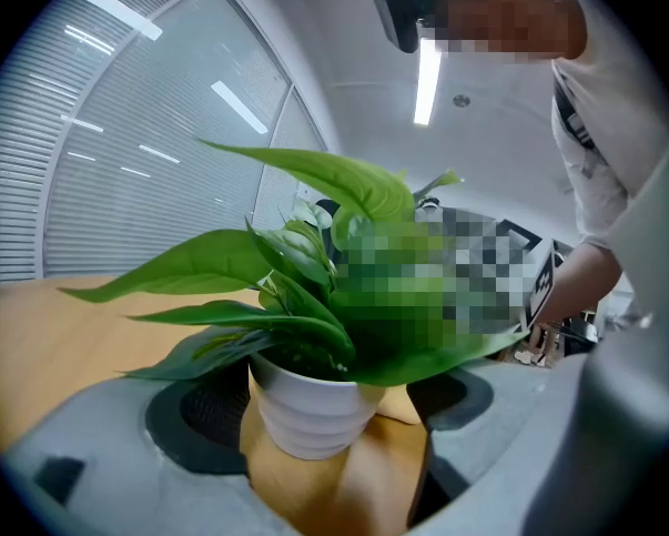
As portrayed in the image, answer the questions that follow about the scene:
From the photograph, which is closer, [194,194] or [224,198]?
[194,194]

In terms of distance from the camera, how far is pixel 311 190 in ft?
6.17

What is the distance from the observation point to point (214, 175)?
0.74 m

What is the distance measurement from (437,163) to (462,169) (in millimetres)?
471

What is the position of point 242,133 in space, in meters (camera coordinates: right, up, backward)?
(-0.582, 0.860, -0.819)

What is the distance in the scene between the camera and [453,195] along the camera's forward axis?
8.395 feet

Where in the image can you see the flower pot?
(307, 411)

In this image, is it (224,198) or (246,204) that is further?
(246,204)

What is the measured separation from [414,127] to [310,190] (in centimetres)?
257.1

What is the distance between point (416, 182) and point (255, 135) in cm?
287.5

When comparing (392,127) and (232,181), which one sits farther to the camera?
(392,127)

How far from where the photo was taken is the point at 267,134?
1.03m

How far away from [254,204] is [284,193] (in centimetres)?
39.8

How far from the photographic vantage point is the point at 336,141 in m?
2.35

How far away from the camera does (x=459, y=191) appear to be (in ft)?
8.24

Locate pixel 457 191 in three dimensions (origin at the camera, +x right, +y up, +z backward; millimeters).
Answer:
(2249, 1402, -2525)

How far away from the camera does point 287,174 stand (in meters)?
1.39

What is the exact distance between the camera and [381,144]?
2.87 m
